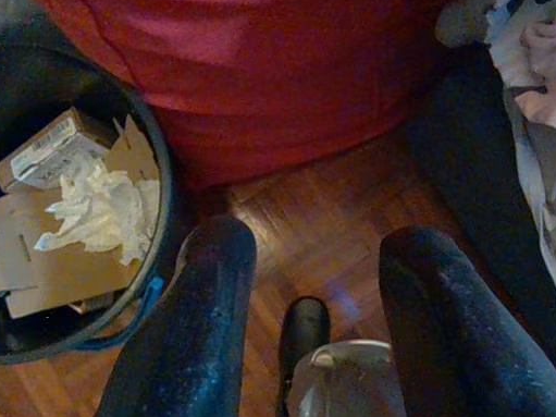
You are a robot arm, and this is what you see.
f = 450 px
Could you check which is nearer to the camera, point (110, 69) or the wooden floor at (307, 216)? Point (110, 69).
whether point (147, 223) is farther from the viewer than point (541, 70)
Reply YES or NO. YES.
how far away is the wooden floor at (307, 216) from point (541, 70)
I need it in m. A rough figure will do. ~0.40 m.
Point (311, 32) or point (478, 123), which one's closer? Point (311, 32).
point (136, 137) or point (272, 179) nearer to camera Point (136, 137).
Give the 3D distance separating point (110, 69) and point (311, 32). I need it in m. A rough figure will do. ~0.17 m.
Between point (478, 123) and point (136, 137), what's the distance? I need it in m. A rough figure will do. ~0.36 m.
